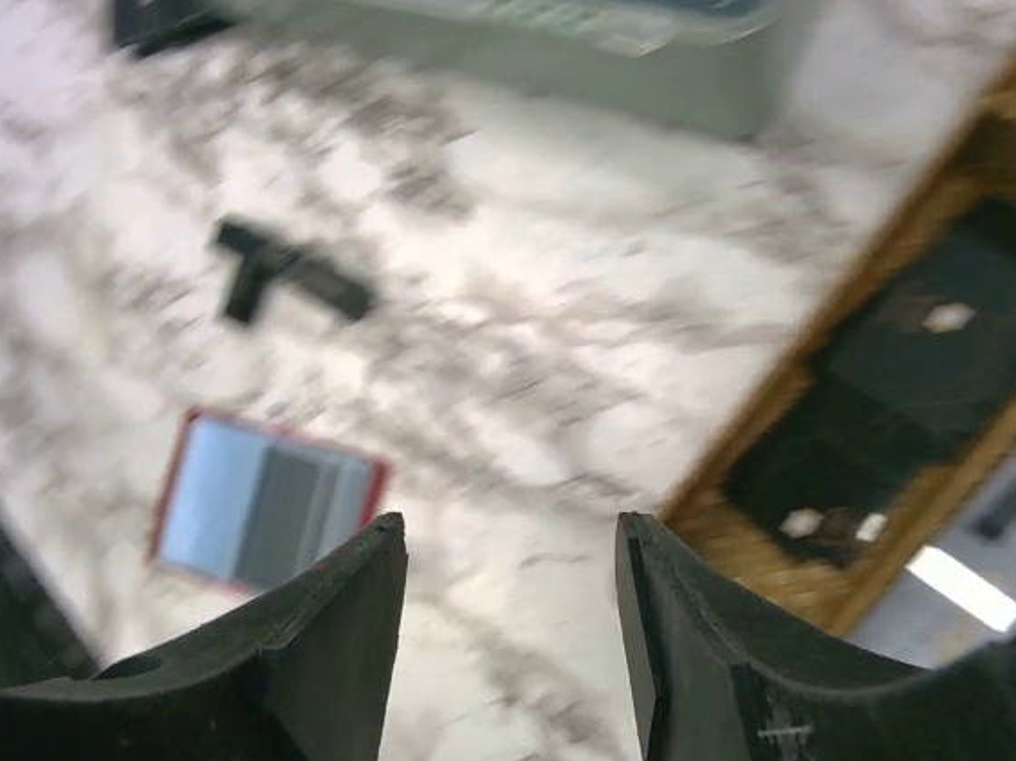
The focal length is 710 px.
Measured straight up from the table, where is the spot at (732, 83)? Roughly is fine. 7 centimetres.
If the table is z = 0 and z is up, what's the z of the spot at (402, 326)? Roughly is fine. 0 centimetres.
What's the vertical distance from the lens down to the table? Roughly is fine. 36 centimetres.
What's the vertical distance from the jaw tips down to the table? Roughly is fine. 22 centimetres.
